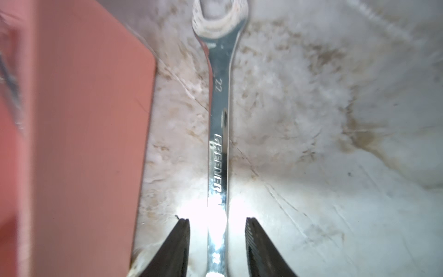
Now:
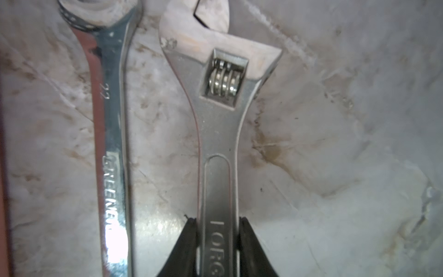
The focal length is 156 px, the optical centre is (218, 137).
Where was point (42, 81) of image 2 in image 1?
[175, 81]
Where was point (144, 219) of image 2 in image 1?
[238, 187]
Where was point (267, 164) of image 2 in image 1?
[357, 149]
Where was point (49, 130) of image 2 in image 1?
[177, 115]
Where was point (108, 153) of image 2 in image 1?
[216, 133]
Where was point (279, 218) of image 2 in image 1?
[367, 204]
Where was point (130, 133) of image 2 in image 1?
[232, 118]
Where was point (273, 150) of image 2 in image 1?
[365, 136]
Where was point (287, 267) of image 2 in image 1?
[374, 254]
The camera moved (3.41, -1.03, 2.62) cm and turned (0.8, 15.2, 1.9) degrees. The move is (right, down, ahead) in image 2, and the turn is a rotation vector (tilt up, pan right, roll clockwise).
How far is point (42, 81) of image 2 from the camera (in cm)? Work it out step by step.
Match in image 1: (175, 81)
Lens distortion: small
Without the rotation = (175, 81) rotated by (-0.8, -15.2, -1.9) degrees = (124, 79)
Disparity in x = 124 − 42 = 82 px
Pixels from centre = 124 − 218 = -94 px
Depth = (focal length × move right − pixels from centre × move ahead) / disparity = (156 × 3.41 − (-94) × 2.62) / 82 = (531.96 − (-246.28)) / 82 = 778.24 / 82 = 9.5 cm
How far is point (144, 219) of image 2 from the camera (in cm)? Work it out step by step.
Match in image 1: (238, 187)
Lens distortion: small, but non-square pixels can throw off triangulation
Depth ≈ 10.6 cm
